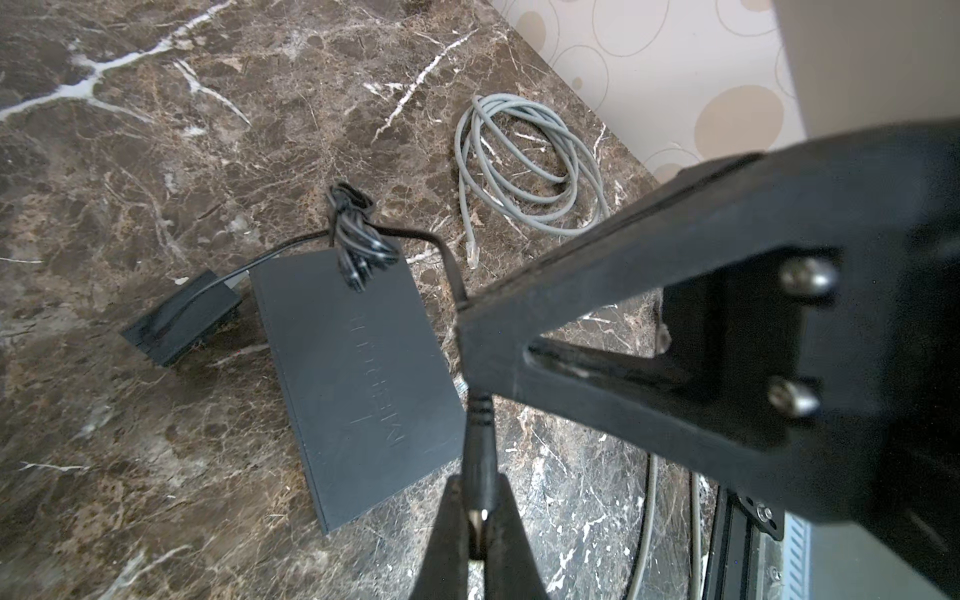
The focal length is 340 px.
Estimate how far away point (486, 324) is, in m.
0.071
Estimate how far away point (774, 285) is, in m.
0.063
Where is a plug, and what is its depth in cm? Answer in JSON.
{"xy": [211, 311], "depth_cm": 19.6}
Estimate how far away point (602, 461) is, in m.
0.301
